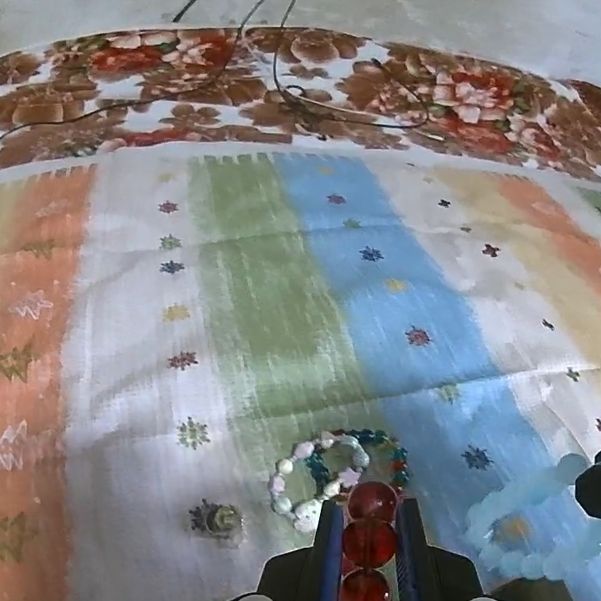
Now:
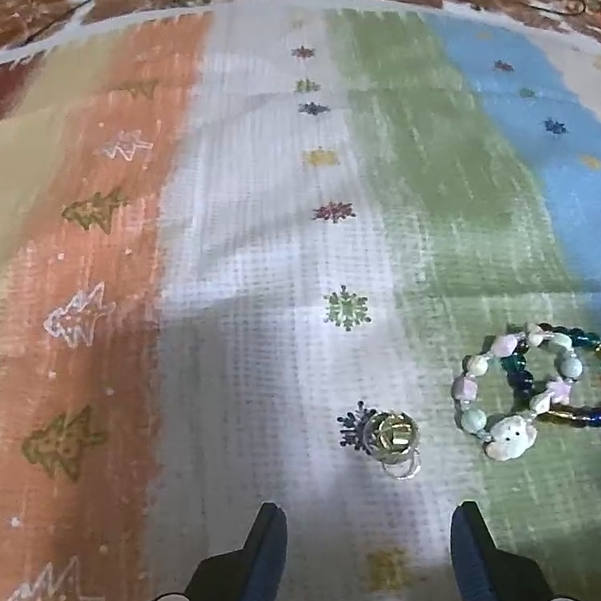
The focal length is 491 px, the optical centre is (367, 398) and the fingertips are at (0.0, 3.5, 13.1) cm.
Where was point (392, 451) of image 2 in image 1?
[226, 530]
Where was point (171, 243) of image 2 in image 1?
[70, 391]
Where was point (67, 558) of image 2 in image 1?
out of view
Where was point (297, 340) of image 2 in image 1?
[159, 459]
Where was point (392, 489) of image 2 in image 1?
[228, 556]
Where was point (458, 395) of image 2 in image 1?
[271, 489]
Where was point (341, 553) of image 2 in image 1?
out of view
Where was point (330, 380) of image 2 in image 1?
[183, 485]
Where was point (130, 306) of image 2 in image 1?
[46, 439]
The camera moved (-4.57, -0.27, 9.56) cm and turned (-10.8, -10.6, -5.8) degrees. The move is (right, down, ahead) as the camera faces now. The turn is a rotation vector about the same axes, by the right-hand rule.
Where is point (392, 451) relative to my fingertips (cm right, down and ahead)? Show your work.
Match in image 1: (226, 530)
Lens distortion: too large to triangulate
Depth ≈ 19.8 cm
Right of the camera = (x - centre x) * depth / focal length = (392 - 367) * 19.8 / 491 = 1.0 cm
Down from the camera = (y - centre y) * depth / focal length = (451 - 398) * 19.8 / 491 = 2.1 cm
Offset = (right, down, depth) - fingertips = (1.0, 2.1, 19.8) - (0.0, 3.5, 13.1) = (1.0, -1.4, 6.7) cm
Is that point where the fingertips would close? no
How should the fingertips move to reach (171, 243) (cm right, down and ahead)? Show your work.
Match in image 1: (70, 391)
Lens distortion: too large to triangulate
Depth ≈ 22.8 cm
Right of the camera ≈ -10.0 cm
Down from the camera ≈ -7.9 cm
Offset = (right, down, depth) - fingertips = (-10.0, -7.9, 22.8) - (0.0, 3.5, 13.1) = (-10.0, -11.4, 9.7) cm
Is that point where the fingertips would close? no
